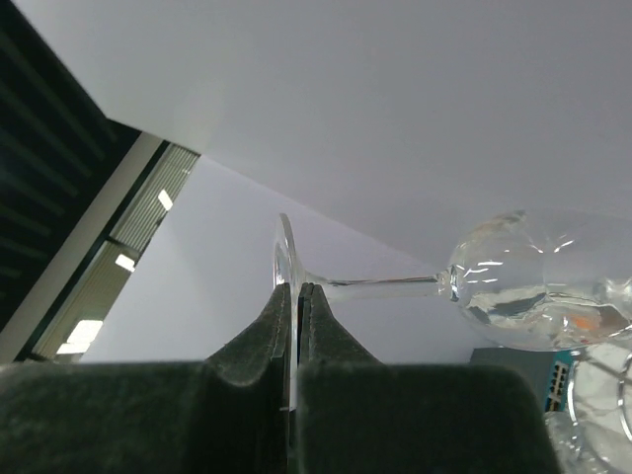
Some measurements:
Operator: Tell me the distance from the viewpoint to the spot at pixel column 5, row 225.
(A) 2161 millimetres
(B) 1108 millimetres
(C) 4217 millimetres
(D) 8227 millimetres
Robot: A
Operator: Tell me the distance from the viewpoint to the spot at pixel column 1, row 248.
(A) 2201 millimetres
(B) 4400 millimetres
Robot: A
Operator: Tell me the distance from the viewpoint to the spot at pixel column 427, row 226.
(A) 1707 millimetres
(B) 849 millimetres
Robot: B
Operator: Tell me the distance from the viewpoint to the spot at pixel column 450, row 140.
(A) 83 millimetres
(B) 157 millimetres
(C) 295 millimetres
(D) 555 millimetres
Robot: D
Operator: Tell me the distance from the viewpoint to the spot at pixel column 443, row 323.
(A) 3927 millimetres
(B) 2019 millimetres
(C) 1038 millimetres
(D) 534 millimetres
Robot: C
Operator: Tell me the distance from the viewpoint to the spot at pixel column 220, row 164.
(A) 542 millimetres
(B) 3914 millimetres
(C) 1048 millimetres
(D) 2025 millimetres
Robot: C
